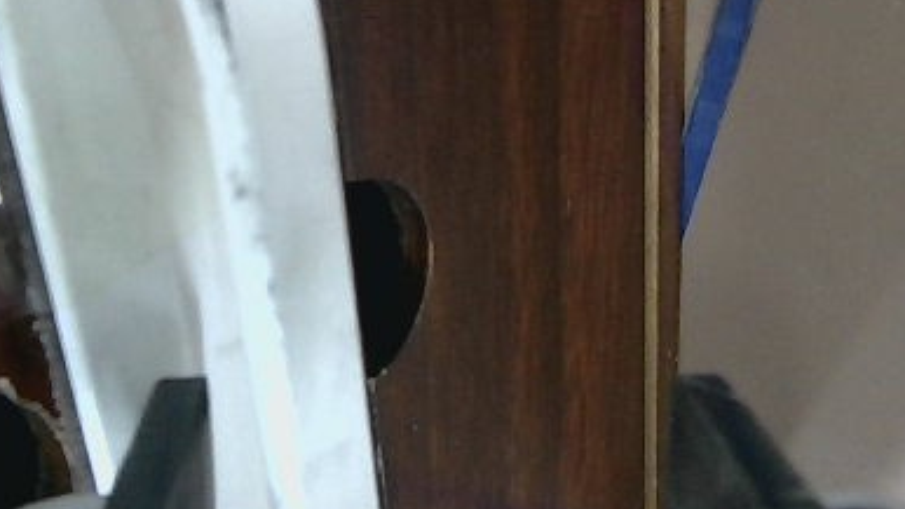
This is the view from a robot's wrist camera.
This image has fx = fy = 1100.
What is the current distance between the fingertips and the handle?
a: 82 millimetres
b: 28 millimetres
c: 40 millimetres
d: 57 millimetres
d: 57 millimetres
